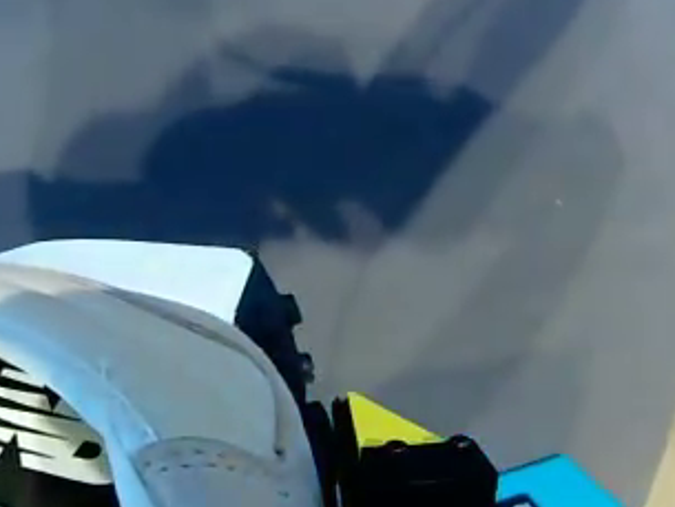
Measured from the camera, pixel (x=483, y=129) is 14.6in away.
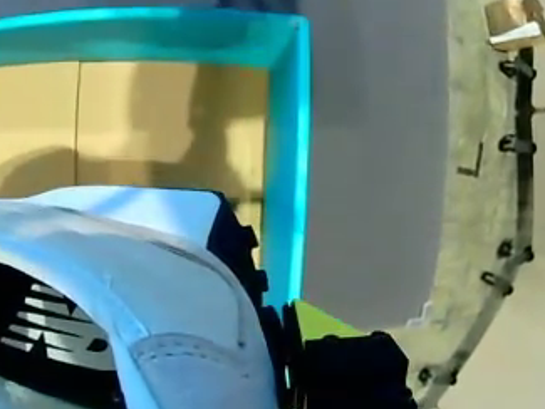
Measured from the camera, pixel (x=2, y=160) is 13.0in away.
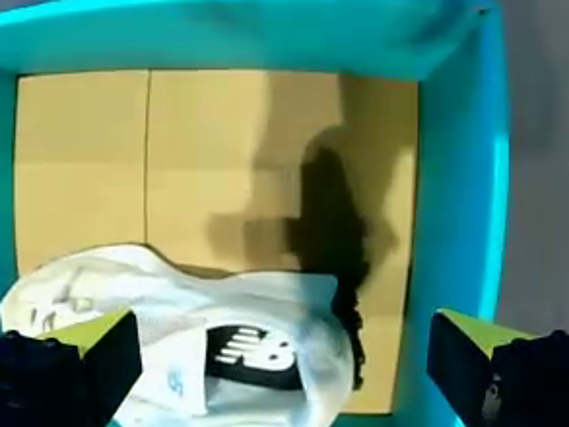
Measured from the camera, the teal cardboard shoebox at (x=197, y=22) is 7.7in away.
